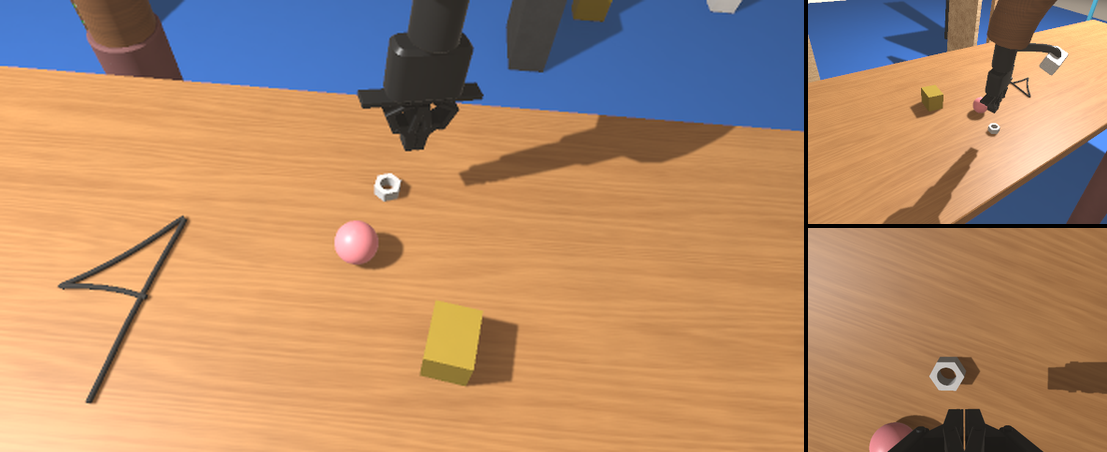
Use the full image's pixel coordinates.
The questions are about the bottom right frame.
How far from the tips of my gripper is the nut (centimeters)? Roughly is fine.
7
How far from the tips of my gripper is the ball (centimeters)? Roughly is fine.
9
